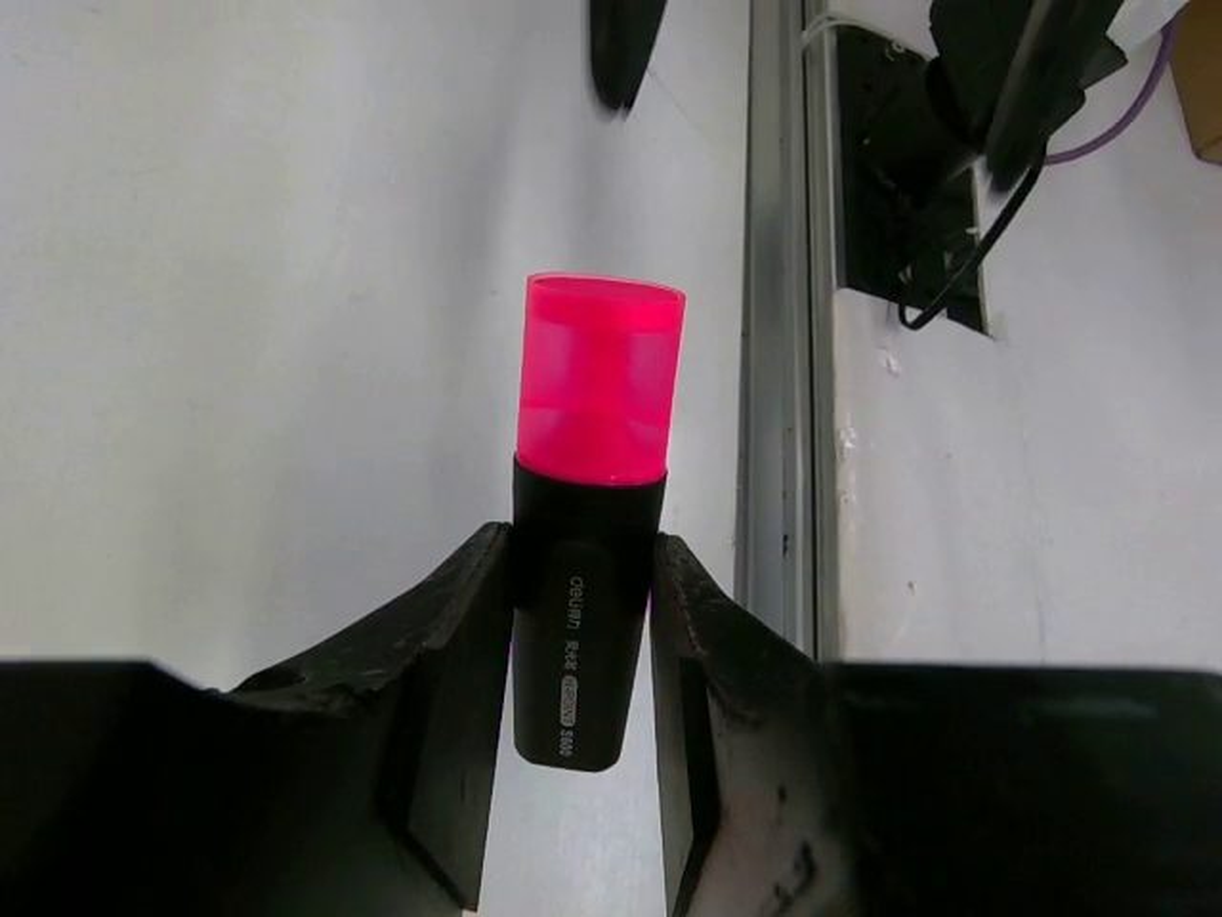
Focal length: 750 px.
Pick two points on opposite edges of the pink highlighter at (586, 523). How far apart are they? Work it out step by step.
Actual span ≈ 2.6 cm
Endpoints: (514, 516), (658, 530)
Span in the image = √((658 − 514)² + (530 − 516)²) = 145 px
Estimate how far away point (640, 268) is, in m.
0.39
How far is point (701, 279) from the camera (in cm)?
40.6
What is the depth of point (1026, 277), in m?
0.51
